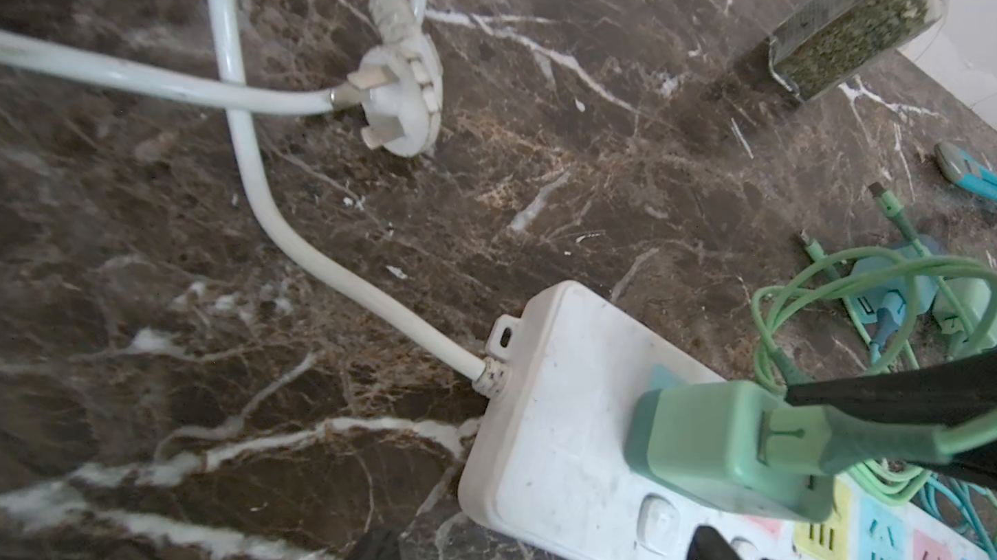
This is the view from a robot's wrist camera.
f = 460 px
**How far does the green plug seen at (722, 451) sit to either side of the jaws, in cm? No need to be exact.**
5 cm right

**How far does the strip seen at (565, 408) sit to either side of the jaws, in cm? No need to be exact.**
1 cm right

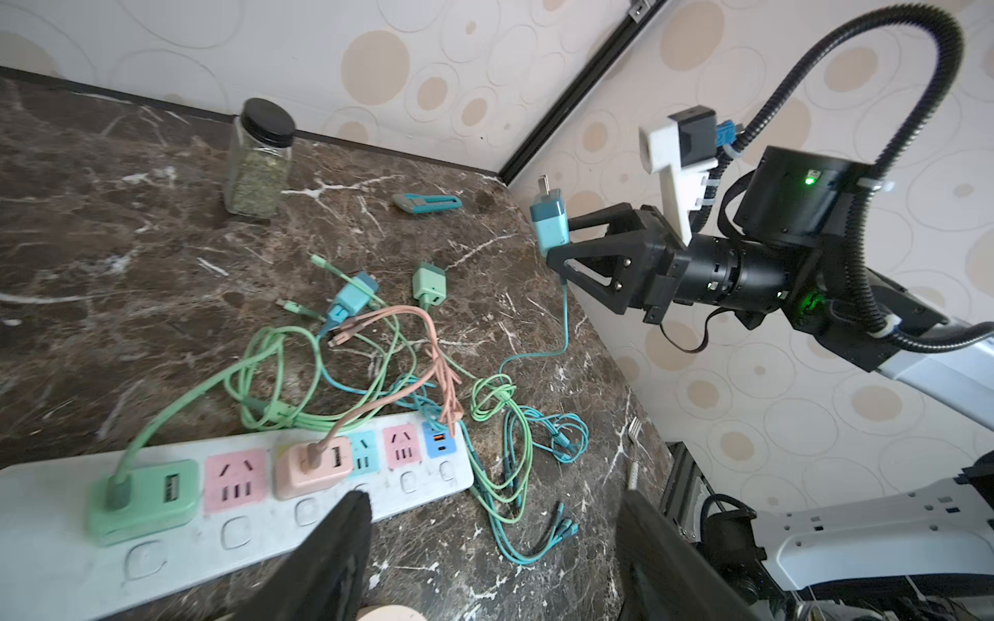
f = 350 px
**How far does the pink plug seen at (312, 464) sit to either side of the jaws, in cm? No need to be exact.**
11 cm left

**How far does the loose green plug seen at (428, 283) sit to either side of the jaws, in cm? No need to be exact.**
8 cm left

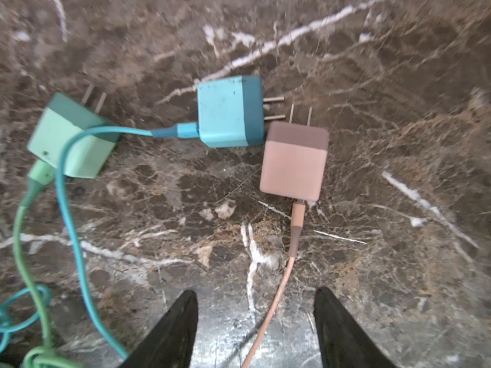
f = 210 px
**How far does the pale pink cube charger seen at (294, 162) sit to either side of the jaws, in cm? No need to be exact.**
3 cm right

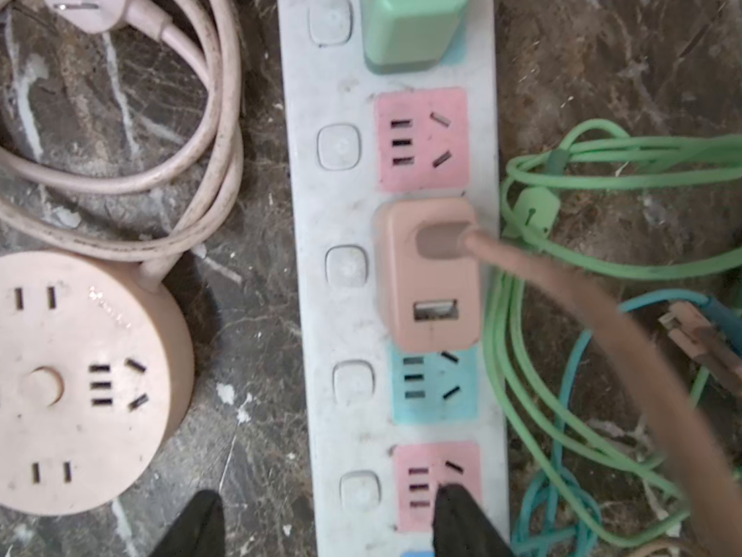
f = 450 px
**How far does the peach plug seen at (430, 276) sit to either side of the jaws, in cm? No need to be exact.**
3 cm right

